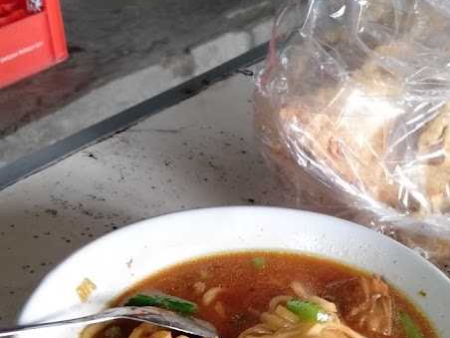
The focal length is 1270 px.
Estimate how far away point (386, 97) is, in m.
0.582
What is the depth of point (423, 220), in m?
0.586
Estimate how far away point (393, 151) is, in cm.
58.6
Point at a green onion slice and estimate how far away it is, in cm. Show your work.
Position in the image: (162, 302)
Edge pixels: (125, 300), (197, 308)
Size in pixels = sqrt((197 - 125)^2 + (308 - 300)^2) = 72 px
Real size ≈ 3.0 cm
Distance = focal length * real size / size in pixels = 1270 * 3.0 / 72 = 52.9 cm
